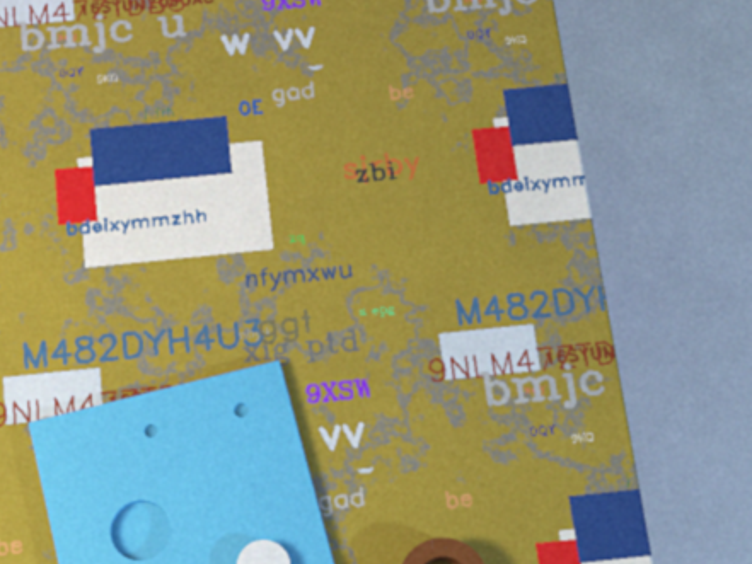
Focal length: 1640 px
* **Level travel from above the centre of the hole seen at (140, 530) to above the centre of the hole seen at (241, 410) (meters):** 0.10
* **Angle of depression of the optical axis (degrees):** 71
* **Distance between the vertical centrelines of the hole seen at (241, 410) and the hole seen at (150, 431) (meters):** 0.06
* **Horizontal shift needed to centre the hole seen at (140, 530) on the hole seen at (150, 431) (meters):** 0.06
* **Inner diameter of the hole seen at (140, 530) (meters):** 0.04
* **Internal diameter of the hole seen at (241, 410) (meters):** 0.01
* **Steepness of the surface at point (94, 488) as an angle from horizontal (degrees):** 0
